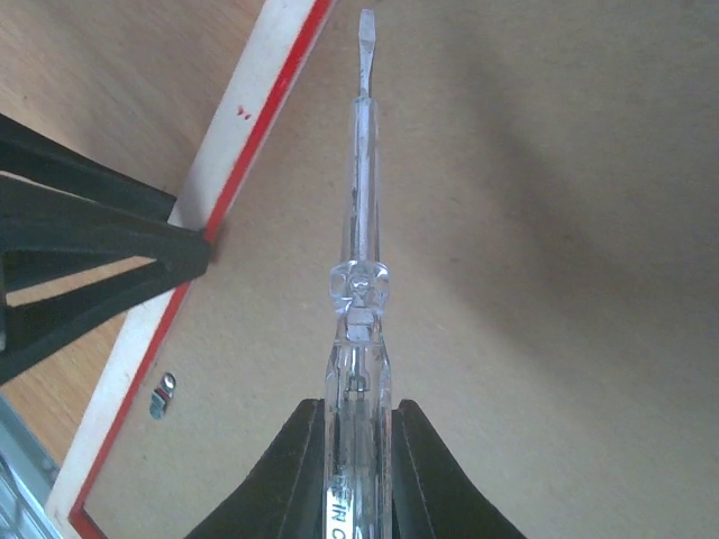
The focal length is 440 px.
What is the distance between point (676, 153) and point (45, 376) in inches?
11.97

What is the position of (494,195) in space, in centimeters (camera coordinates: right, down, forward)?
(3.8, -1.9, 12.0)

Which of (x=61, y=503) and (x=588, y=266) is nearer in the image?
(x=588, y=266)

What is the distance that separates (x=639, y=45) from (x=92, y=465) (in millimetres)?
280

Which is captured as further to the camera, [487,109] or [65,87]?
[65,87]

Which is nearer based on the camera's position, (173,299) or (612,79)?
(612,79)

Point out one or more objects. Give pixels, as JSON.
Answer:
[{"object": "clear screwdriver", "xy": [362, 225]}]

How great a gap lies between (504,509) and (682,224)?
0.095 metres

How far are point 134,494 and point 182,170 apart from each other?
16.4 centimetres

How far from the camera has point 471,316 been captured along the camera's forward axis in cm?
12.8

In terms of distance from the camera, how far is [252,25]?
15.2 centimetres

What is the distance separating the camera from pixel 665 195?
104 mm

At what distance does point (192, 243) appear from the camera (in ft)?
0.500

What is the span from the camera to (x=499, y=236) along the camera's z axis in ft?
0.398

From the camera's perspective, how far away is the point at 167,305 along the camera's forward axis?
6.89 inches

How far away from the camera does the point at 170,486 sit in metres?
0.205

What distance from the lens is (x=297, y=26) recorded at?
127mm

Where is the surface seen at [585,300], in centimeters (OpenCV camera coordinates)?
(6.0, 0.9, 11.5)
